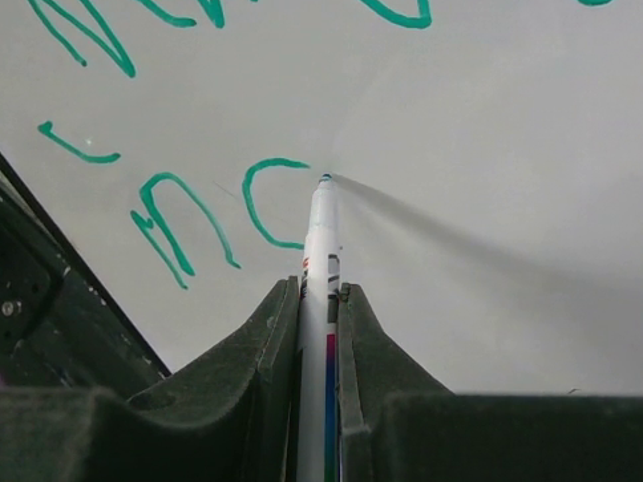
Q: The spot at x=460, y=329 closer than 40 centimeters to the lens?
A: Yep.
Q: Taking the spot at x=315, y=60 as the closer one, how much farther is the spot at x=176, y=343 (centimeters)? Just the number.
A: 11.8
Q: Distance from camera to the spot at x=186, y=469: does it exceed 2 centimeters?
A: Yep.
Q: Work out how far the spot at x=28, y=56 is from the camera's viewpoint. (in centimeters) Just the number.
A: 18.8
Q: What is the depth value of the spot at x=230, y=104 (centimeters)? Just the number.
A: 18.3
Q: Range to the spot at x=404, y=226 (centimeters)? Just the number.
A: 20.1
